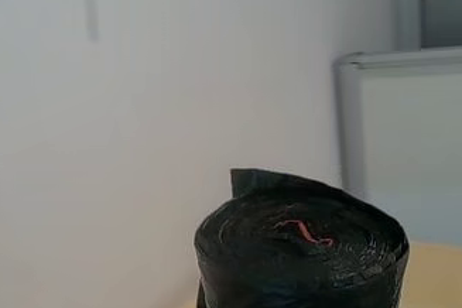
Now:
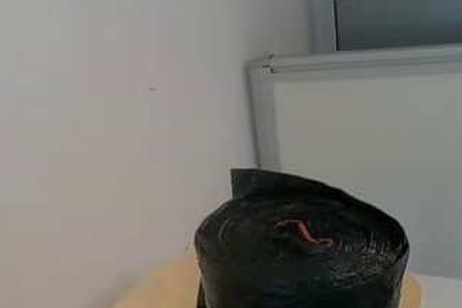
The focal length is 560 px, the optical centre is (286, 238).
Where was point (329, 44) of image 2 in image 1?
[414, 41]
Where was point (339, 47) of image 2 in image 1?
[424, 44]
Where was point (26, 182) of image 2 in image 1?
[146, 165]
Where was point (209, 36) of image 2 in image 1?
[302, 34]
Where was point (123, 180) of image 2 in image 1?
[224, 166]
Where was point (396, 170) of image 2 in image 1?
out of view
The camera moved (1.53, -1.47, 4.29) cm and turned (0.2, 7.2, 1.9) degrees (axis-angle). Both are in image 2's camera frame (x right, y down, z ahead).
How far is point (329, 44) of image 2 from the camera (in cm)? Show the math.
In image 1: (414, 41)
Lens distortion: small
Corrected for the turn = (414, 41) rotated by (-0.2, -7.2, -1.9) degrees = (335, 44)
Shift in x = 335 - 329 = 6 px, too small to triangulate
Estimated depth: about 105.4 cm
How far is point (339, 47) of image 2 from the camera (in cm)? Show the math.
In image 1: (424, 44)
Lens distortion: small
Corrected for the turn = (424, 44) rotated by (-0.2, -7.2, -1.9) degrees = (345, 47)
Shift in x = 345 - 339 = 6 px, too small to triangulate
Estimated depth: about 106.2 cm
